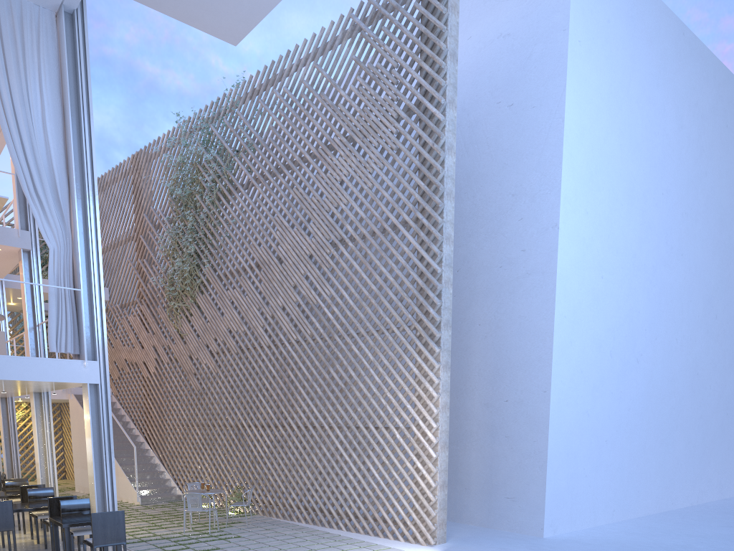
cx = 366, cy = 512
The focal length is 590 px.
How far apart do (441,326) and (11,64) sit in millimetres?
3357

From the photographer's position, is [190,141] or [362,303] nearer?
[362,303]

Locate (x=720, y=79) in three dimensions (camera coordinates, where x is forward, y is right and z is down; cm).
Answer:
(607, 364, -446)

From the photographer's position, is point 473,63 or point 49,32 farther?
point 473,63

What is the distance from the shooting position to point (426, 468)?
4.61 m

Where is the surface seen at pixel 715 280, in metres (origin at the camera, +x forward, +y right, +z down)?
(6.60, 3.90, -2.59)

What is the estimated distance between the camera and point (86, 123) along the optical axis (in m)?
4.16

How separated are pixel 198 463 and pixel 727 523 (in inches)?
222

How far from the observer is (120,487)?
23.0ft

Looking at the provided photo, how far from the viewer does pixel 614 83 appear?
4855 mm

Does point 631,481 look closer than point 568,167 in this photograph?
No

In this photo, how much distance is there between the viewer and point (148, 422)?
7.53 m

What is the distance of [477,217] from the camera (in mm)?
5175

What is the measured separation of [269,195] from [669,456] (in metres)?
4.87

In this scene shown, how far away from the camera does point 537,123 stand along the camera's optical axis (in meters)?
4.65

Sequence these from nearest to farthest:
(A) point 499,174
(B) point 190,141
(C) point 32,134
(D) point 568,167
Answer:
(C) point 32,134 → (D) point 568,167 → (A) point 499,174 → (B) point 190,141

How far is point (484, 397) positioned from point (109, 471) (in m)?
3.22

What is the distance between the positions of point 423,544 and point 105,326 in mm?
2914

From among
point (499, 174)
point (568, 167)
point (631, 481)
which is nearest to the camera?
point (568, 167)

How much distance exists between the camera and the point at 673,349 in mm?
6123

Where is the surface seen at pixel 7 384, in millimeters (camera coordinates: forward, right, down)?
(4605, -2807, -998)

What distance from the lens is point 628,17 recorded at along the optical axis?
488 centimetres

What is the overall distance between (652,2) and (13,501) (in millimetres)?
7107
